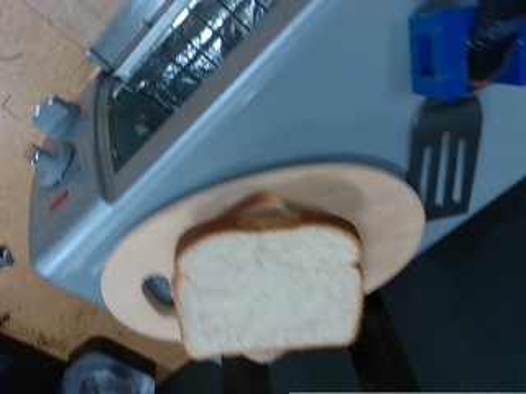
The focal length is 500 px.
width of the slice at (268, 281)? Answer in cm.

10.1 cm

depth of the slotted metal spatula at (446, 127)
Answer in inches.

11.5 in.

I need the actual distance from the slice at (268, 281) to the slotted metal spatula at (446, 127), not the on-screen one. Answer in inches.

About 5.4 in apart.

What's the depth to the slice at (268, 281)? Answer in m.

The slice at (268, 281) sits about 0.270 m away.

